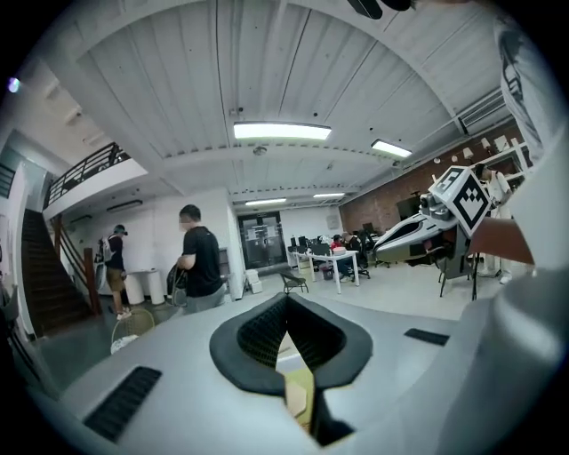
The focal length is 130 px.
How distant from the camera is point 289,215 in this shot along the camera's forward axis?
18.187 ft

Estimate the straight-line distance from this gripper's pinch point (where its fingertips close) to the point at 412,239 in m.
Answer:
0.18

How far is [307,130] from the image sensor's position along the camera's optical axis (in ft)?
4.77

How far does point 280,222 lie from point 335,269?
10.948 ft

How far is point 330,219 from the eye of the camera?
5.90 metres

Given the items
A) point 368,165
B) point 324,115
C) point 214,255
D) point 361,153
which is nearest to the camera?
point 214,255

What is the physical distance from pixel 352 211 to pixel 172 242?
6560mm

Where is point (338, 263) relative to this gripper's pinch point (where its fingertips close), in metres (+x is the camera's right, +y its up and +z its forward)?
(1.305, -0.866, 3.102)

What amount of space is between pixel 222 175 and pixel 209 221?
1134 millimetres

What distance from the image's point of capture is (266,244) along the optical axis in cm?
553.8

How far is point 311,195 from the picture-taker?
4.62 m

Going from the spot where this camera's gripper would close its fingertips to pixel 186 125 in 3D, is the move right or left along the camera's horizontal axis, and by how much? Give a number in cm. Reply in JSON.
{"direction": "left", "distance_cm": 137.5}

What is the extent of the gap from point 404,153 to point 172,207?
5512 millimetres

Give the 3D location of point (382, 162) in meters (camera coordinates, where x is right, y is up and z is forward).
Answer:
(2.618, 1.766, 2.991)

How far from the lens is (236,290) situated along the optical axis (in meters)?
2.86

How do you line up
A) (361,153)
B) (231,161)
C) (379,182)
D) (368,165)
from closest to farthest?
(231,161) < (361,153) < (368,165) < (379,182)

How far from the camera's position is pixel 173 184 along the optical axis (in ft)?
7.44

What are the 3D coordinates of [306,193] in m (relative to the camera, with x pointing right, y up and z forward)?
(0.694, 1.171, 4.542)

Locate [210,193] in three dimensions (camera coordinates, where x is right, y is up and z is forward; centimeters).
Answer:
(-190.5, 85.2, 307.6)

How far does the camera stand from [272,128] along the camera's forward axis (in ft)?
4.44

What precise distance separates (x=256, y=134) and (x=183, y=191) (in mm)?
2467

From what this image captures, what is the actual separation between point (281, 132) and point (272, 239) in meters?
4.51

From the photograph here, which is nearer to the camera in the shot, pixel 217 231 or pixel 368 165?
pixel 217 231

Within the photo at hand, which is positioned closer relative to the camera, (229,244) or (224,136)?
(224,136)

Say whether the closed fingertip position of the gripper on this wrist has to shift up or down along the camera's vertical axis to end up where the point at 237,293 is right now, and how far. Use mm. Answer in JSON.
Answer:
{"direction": "down", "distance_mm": 1507}

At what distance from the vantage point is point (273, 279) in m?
4.43

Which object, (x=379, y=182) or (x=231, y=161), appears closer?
(x=231, y=161)
